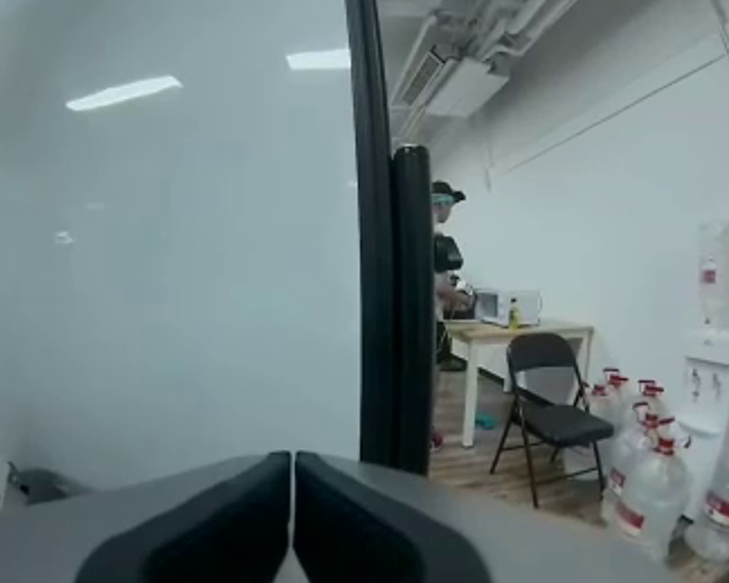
please estimate depth for pixel (70, 320)
[mm] No need to be exact.

Estimated at 178 millimetres.

how far away is pixel (502, 91) from the camera in this shot
[mm] No need to be exact.

Close to 3390 millimetres.

Hey, which is nearer the camera, the board seen at (127, 208) or the folding chair seen at (552, 383)?

The board is closer to the camera.

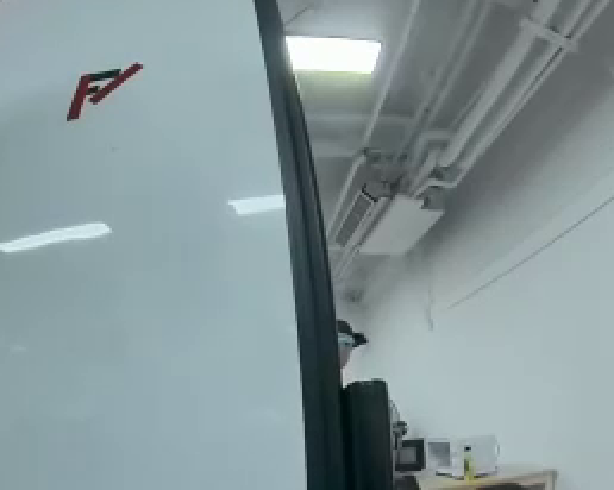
please estimate depth for pixel (343, 108)
[mm] No need to be exact.

Estimated at 3067 millimetres.

how far away is pixel (534, 343) from the camera in this shot
[mm] No need to be exact.

Close to 2512 millimetres.

Hey, which is nearer the camera, pixel (320, 165) or pixel (289, 174)?

Pixel (289, 174) is closer to the camera.

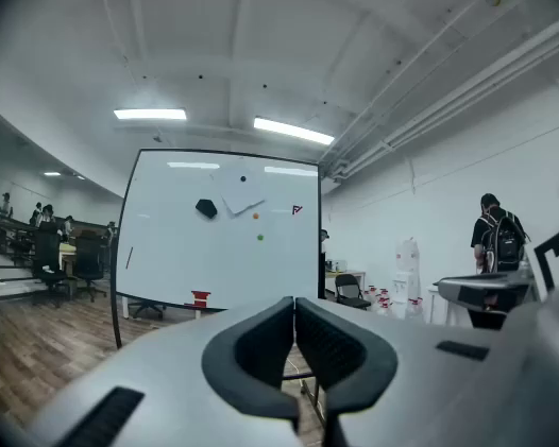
please estimate depth for the board seen at (220, 255)
[mm] No need to be exact.

Estimated at 829 millimetres.

how far away is pixel (383, 198) from the camera in this shot
[mm] No need to be exact.

Close to 2800 millimetres.

Hey, which is nearer the camera, pixel (405, 120) or pixel (246, 288)?

Pixel (246, 288) is closer to the camera.

